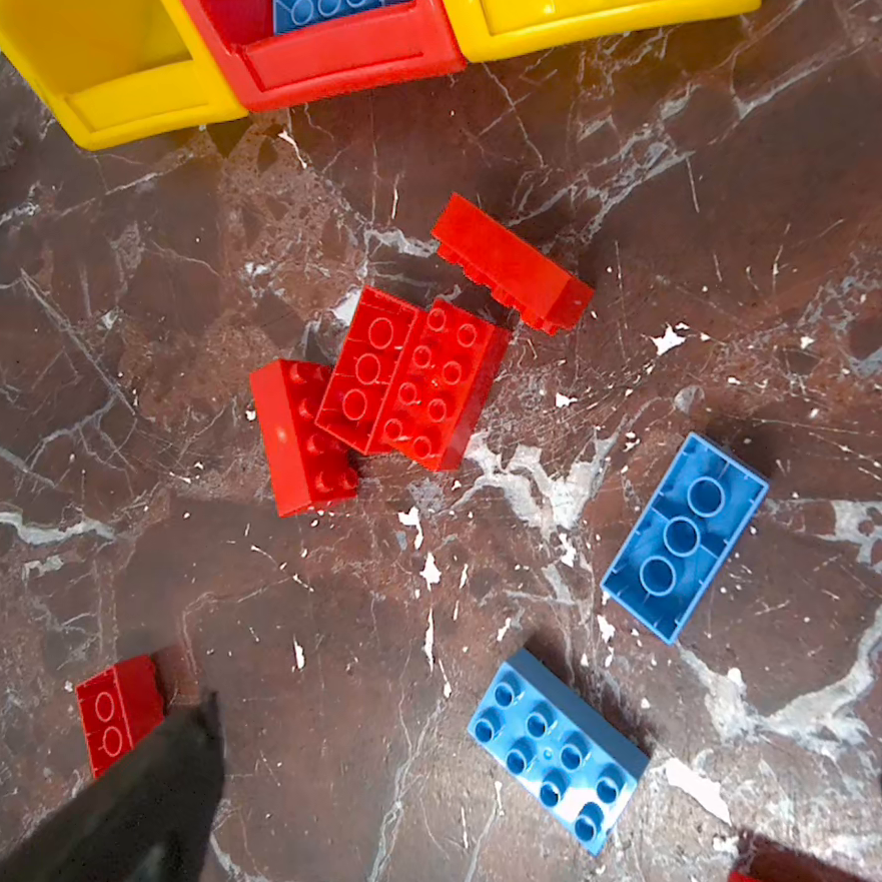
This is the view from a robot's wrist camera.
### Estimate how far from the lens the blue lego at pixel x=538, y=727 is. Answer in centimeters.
26cm, roughly.

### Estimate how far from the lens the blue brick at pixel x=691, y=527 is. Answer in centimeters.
25cm, roughly.

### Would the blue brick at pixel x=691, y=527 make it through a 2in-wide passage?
Yes

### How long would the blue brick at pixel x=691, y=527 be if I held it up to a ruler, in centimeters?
6cm end to end.

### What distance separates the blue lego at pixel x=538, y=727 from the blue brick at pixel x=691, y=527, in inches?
It comes to 4in.

